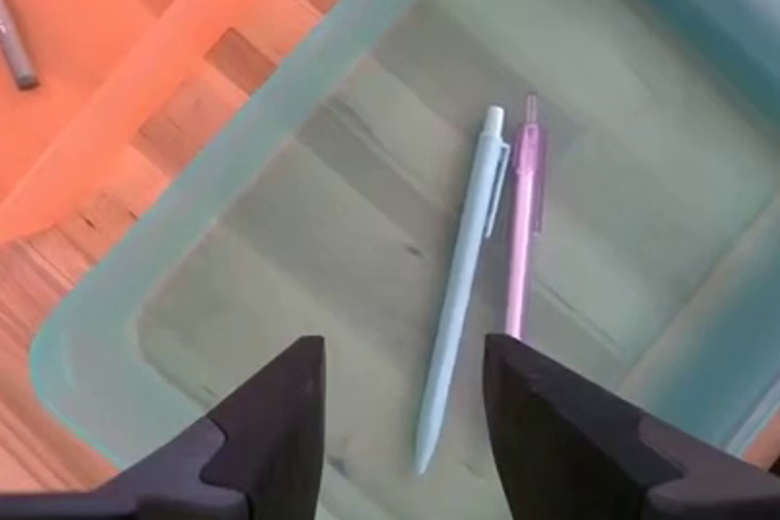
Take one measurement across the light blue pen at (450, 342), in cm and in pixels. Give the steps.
True size ≈ 15.0 cm
Endpoints: (423, 473), (501, 108)
Size in pixels = √((501 - 423)² + (473 - 108)²) = 373 px
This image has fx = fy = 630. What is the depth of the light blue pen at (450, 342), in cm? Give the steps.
Distance = focal length · true size / size in pixels = 630 · 15.0 / 373 = 25.3 cm
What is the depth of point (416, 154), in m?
0.253
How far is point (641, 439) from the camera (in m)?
0.068
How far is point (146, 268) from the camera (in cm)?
24.5
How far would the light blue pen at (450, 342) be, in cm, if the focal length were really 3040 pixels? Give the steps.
Distance = focal length · true size / size in pixels = 3040 · 15.0 / 373 = 122.3 cm
